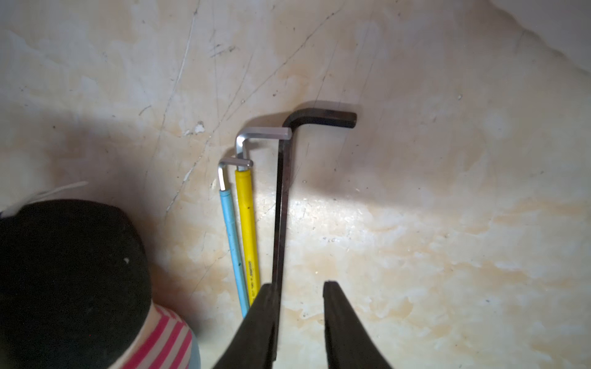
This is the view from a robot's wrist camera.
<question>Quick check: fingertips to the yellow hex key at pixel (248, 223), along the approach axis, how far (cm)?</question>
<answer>5.0 centimeters.</answer>
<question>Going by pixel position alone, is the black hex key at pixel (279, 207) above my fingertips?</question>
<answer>Yes.</answer>
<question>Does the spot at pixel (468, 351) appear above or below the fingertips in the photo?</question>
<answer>The spot at pixel (468, 351) appears below the fingertips in the photo.</answer>
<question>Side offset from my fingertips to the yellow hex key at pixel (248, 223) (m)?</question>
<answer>It comes to 0.034 meters to the left.</answer>
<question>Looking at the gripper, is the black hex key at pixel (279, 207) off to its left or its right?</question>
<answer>My answer: left.</answer>
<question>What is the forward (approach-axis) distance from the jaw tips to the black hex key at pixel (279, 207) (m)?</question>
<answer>0.052 meters along the approach axis.</answer>
